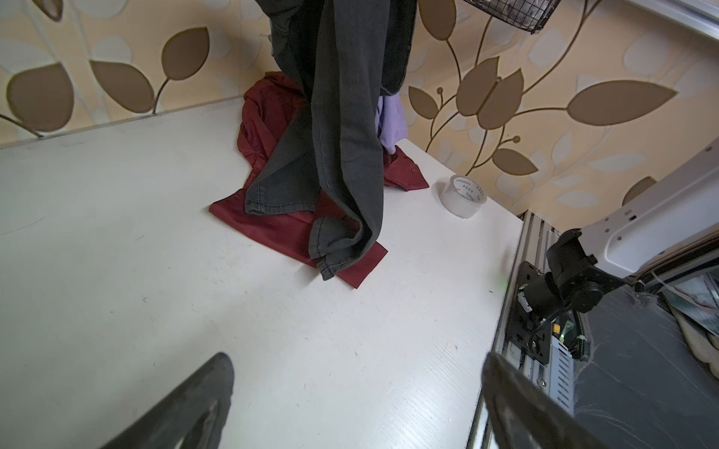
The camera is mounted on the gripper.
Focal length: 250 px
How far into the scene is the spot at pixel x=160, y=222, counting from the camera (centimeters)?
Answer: The distance between the lens and the spot at pixel x=160, y=222 is 35.3 cm.
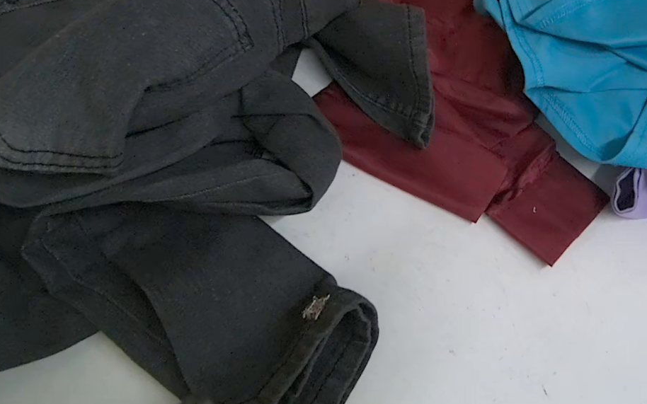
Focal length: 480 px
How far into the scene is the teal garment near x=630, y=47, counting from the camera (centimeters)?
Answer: The distance between the lens and the teal garment near x=630, y=47 is 32.6 cm.
